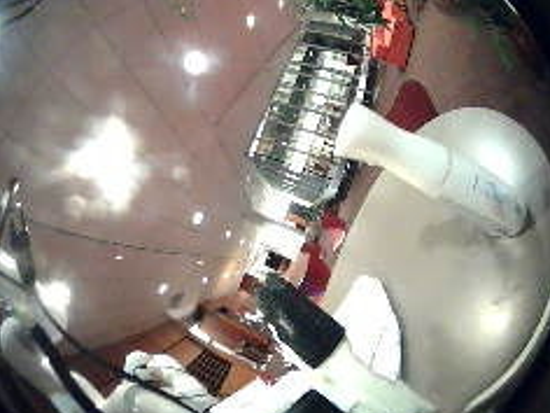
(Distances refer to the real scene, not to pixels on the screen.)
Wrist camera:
The vector from the spot at x=103, y=211 to the spot at x=290, y=75 has a length of 20.0 ft.
The distance from the camera to the spot at x=290, y=75 minus the distance to the spot at x=187, y=92 comes out to 9.5 ft.
Between the spot at x=161, y=96 and the spot at x=350, y=164, the distance is 14.3 ft.
The distance between the lens and the spot at x=103, y=211 is 5.1 ft.
Measured from the camera, the spot at x=161, y=96 is 5.7 ft away.
Along the optical axis, the spot at x=350, y=164 lies beyond the spot at x=168, y=199 by 6.1 ft.
